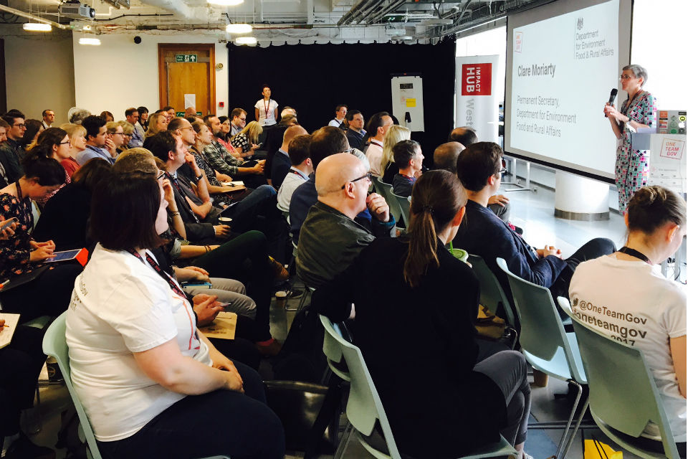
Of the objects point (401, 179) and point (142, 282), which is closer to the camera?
point (142, 282)

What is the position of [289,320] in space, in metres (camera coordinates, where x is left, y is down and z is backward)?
(0.38, 0.64, -4.38)

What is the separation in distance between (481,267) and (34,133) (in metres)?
6.36

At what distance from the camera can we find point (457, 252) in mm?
2553

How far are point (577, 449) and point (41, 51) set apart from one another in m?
16.5

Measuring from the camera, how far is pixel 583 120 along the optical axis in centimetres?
696

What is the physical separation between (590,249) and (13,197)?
3.07 metres

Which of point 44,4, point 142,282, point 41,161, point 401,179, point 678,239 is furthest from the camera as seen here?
point 44,4

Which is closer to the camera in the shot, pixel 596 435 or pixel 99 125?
pixel 596 435

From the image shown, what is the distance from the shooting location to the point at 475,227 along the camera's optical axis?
117 inches

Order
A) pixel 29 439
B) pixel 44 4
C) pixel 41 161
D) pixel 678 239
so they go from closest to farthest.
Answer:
1. pixel 678 239
2. pixel 29 439
3. pixel 41 161
4. pixel 44 4

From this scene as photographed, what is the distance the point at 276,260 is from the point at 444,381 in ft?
12.0

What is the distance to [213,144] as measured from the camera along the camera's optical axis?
8.12 m

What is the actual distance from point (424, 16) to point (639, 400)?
11.2 metres

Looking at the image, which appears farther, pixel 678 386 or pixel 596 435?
pixel 596 435

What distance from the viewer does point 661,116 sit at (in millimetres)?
4957

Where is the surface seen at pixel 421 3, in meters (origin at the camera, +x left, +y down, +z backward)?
(-1.30, -3.79, -10.60)

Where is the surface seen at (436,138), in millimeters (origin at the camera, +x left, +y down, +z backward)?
(-2215, -2181, -15156)

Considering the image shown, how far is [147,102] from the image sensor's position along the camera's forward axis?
1529cm

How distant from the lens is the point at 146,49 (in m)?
15.1

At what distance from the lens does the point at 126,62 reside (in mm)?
15109

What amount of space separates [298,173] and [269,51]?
11.0 meters

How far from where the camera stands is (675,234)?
210cm
